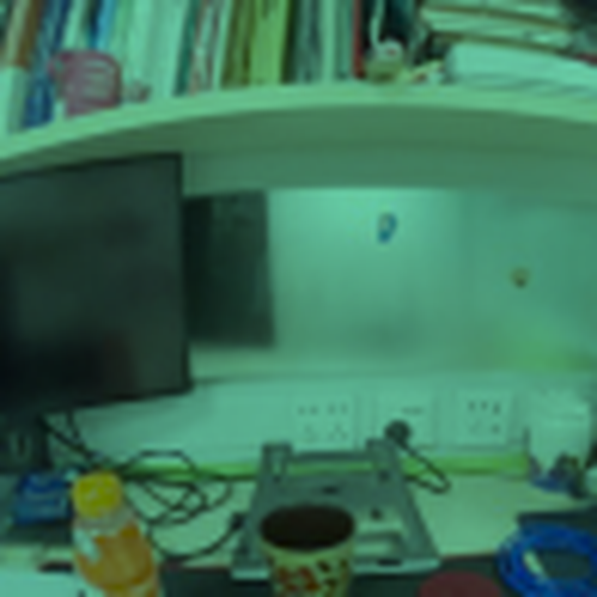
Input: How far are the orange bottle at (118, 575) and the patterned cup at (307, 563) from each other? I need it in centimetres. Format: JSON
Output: {"result_cm": 15.7}
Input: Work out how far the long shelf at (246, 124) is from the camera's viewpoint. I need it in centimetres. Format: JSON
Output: {"result_cm": 53.7}
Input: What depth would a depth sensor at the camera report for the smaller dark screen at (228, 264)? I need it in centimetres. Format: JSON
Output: {"result_cm": 75.1}
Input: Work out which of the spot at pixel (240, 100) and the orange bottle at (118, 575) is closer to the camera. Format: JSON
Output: {"result": "orange bottle at (118, 575)"}
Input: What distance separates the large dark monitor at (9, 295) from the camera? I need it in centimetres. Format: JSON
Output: {"result_cm": 61.7}
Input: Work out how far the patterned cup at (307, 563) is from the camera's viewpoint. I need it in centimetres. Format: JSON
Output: {"result_cm": 39.7}
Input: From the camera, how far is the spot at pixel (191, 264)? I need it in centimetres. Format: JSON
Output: {"result_cm": 75.4}
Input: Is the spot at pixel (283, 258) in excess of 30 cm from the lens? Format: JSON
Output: {"result": true}
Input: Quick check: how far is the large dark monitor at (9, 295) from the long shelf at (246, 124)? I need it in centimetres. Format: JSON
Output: {"result_cm": 36.3}
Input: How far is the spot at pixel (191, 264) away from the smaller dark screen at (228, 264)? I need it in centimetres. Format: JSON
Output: {"result_cm": 5.3}
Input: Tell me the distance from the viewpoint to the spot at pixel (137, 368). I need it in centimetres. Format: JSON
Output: {"result_cm": 67.8}
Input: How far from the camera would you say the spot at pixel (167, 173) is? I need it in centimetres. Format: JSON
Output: {"result_cm": 65.3}
